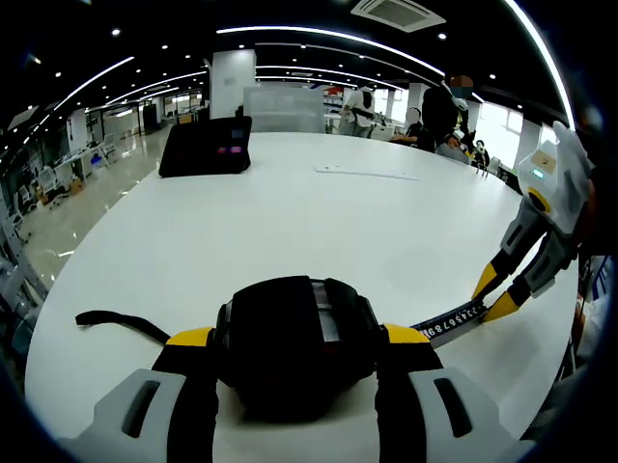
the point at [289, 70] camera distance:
4776 millimeters.
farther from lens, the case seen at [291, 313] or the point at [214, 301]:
The point at [214, 301].
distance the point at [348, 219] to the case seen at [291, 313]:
245 millimeters.
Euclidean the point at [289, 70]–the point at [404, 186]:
6607 millimeters.
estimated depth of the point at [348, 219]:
299 millimeters.
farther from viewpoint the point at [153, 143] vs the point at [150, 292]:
The point at [153, 143].
